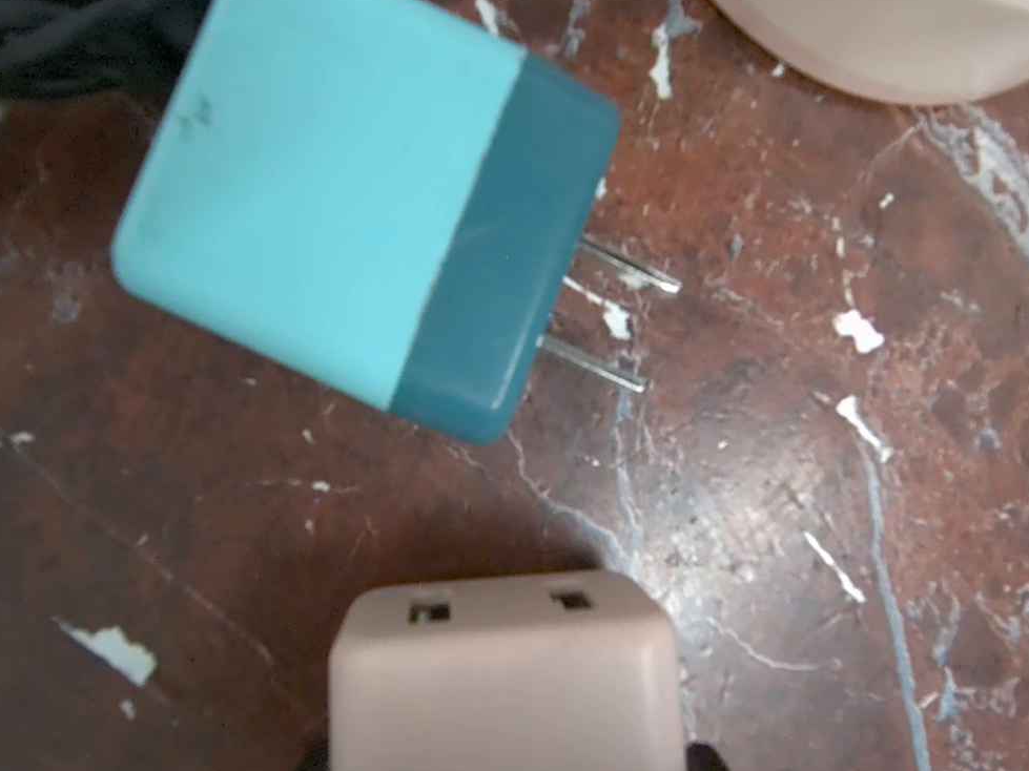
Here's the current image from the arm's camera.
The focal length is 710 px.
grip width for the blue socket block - 4.4 centimetres
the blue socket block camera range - 7.5 centimetres
